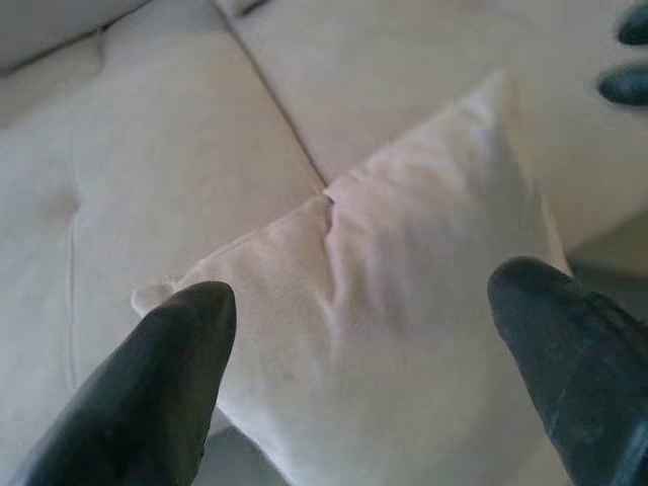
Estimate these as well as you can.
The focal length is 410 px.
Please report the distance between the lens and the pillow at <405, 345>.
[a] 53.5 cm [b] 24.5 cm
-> b
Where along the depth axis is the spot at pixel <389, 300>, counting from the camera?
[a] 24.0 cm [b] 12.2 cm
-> a
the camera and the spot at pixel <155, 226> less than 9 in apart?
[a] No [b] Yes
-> a
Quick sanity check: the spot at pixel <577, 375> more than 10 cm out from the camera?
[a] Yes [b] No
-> b
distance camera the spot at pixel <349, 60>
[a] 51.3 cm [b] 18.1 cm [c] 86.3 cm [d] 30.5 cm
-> a
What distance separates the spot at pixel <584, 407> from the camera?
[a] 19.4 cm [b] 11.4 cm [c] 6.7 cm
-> c
